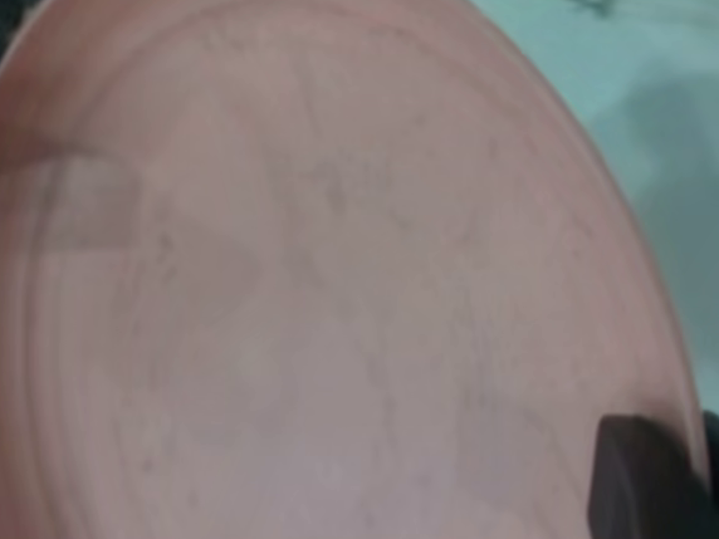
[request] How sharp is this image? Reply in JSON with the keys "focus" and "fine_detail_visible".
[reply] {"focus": "blurry", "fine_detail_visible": false}
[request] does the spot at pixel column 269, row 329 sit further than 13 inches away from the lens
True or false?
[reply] false
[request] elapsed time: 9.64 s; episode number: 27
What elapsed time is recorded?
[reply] 9.64 s
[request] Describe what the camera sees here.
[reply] A large, round, pale pink dish with a raised rim fills most of the view, with faint marks and smudges on its surface. Behind it at the upper right is a pale blue-green surface, and a dark gripper finger shows at the lower right.
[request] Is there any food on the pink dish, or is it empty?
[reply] It has no food on it.
